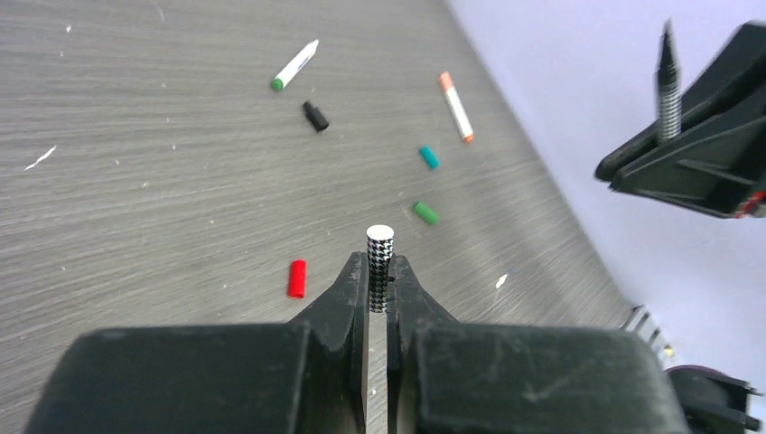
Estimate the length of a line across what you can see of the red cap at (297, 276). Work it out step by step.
Actual size ≈ 3.2 cm
Edges: (296, 299), (299, 260)
Apparent size = √((299 − 296)² + (299 − 260)²) = 39 px
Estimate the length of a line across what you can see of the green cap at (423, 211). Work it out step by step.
Actual size ≈ 3.4 cm
Edges: (414, 203), (437, 222)
Apparent size = √((437 − 414)² + (222 − 203)²) = 30 px
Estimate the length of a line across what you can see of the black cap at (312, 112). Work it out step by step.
Actual size ≈ 3.7 cm
Edges: (304, 102), (325, 129)
Apparent size = √((325 − 304)² + (129 − 102)²) = 34 px
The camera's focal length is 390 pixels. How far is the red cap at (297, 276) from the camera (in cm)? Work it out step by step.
Distance = focal length × actual size ÷ apparent size = 390 × 3.2 ÷ 39 = 32.0 cm
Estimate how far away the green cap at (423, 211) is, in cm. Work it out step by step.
Distance = focal length × actual size ÷ apparent size = 390 × 3.4 ÷ 30 = 44.2 cm
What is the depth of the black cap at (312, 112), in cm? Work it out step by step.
Distance = focal length × actual size ÷ apparent size = 390 × 3.7 ÷ 34 = 42.4 cm
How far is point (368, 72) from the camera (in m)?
0.512
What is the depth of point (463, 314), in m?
0.416
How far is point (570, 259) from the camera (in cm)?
59.3
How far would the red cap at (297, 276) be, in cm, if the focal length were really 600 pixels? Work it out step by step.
Distance = focal length × actual size ÷ apparent size = 600 × 3.2 ÷ 39 = 49.2 cm
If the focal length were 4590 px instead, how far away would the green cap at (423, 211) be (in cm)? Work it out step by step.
Distance = focal length × actual size ÷ apparent size = 4590 × 3.4 ÷ 30 = 520.2 cm
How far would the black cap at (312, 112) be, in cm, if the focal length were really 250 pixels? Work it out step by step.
Distance = focal length × actual size ÷ apparent size = 250 × 3.7 ÷ 34 = 27.2 cm
